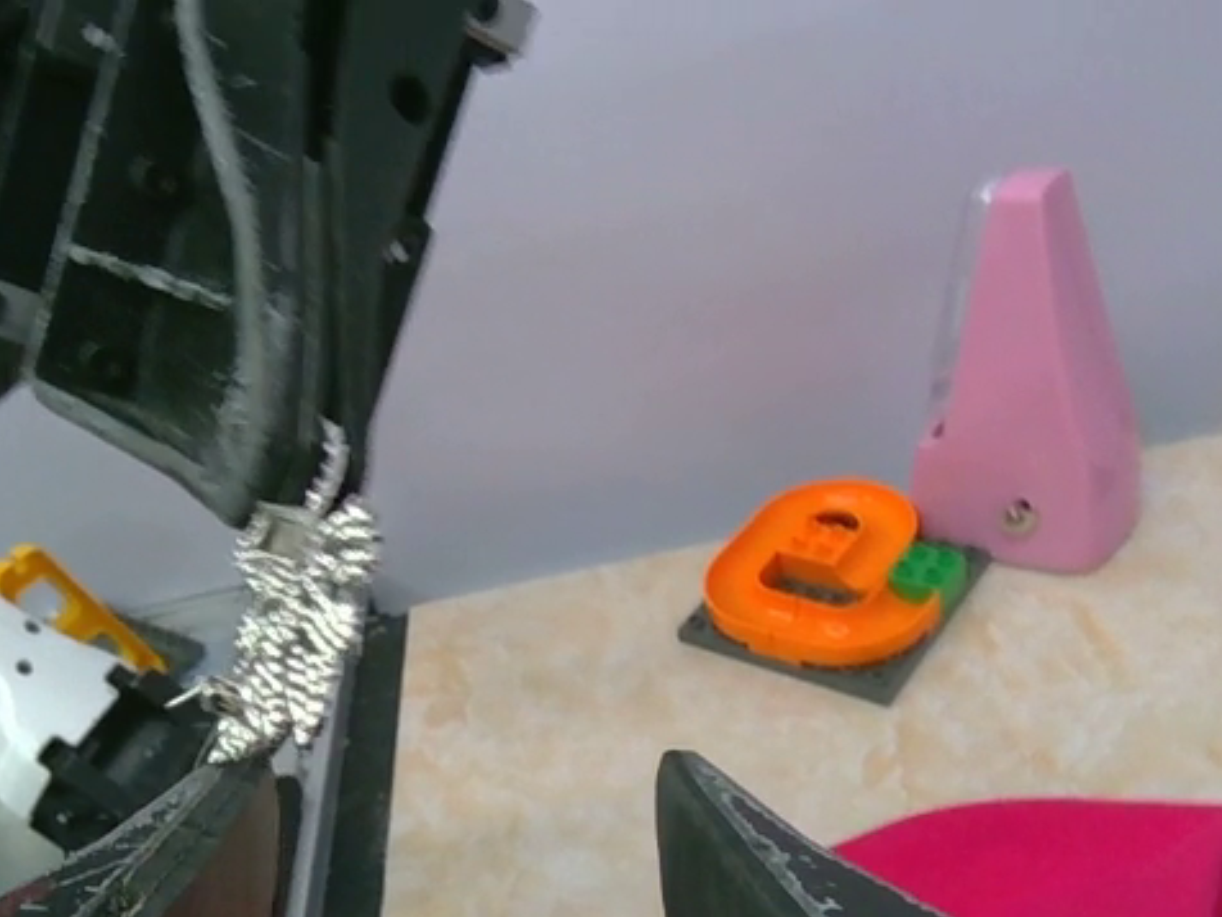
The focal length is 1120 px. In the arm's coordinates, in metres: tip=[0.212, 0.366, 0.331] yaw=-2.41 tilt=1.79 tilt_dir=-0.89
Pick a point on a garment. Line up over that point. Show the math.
Garment: at (1171, 897)
Going straight down, the gripper lands at: (458, 774)
Offset right in the picture ≈ 0.190 m
Offset up in the picture ≈ 0.138 m, ignoring height (the point only appears below the landing spot because of the viewpoint)
Picture right, in the arm's axes = (cos(yaw), sin(yaw)) = (cos(-2.41), sin(-2.41)) = (-0.744, -0.668)
Picture up, in the arm's axes = (-sin(yaw), cos(yaw)) = (0.668, -0.744)
Move = offset right × picture right + offset up × picture up = 0.190 × (-0.744, -0.668) + 0.138 × (0.668, -0.744) = (-0.049, -0.230) m
Goal = tip + move = (0.212, 0.366) + (-0.049, -0.230) = (0.163, 0.136) m
Distance to move = √((-0.049)² + (-0.230)²) = 0.235 m
Already lined up (within 0.02 m)? 0.235 ≥ 0.02, so no
